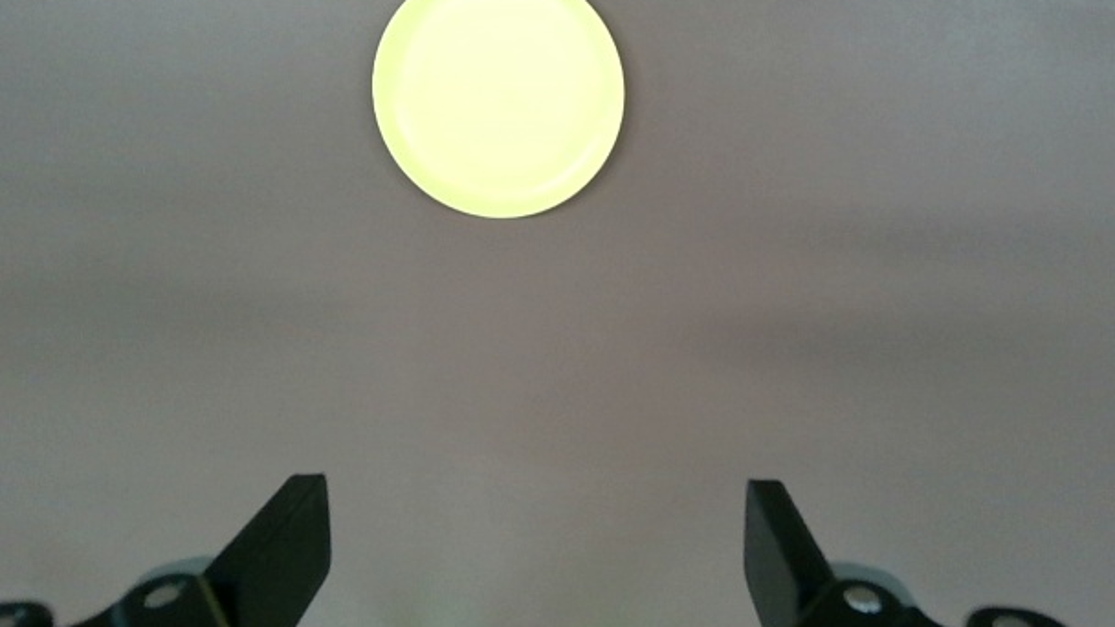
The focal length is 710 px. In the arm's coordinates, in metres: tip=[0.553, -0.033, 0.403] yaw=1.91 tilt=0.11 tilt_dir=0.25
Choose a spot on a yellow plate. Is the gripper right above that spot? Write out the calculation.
Yellow plate: at (499, 72)
Going straight down, the gripper lands at: (577, 198)
Offset right in the picture: about -0.057 m
Offset up in the picture: about 0.097 m
Picture right, in the arm's axes = (cos(yaw), sin(yaw)) = (cos(1.91), sin(1.91)) = (-0.333, 0.943)
Picture up, in the arm's axes = (-sin(yaw), cos(yaw)) = (-0.943, -0.333)
Move = offset right * picture right + offset up * picture up = -0.057 * (-0.333, 0.943) + 0.097 * (-0.943, -0.333) = (-0.072, -0.086) m
Target = tip + move = (0.553, -0.033) + (-0.072, -0.086) = (0.481, -0.119) m
Length of the move = sqrt((-0.072)^2 + (-0.086)^2) = 0.112 m
Lined up (within 0.02 m)? 0.112 >= 0.02, so no
